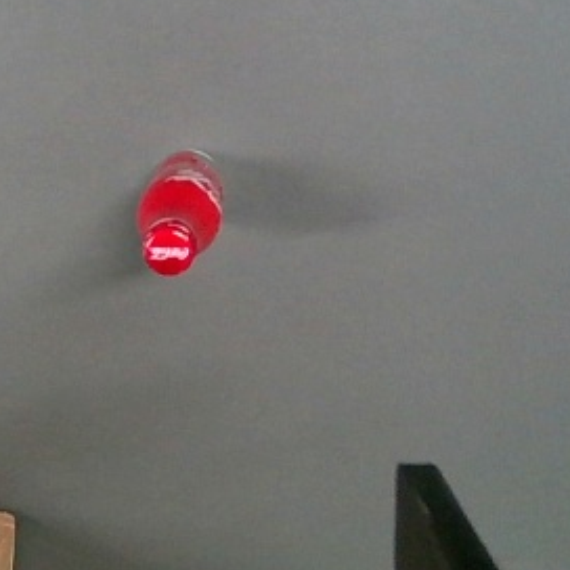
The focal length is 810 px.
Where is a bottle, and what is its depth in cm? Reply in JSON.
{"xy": [179, 216], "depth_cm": 45.6}
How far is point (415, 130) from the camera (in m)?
0.592
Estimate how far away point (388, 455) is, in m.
0.648
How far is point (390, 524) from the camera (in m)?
0.661
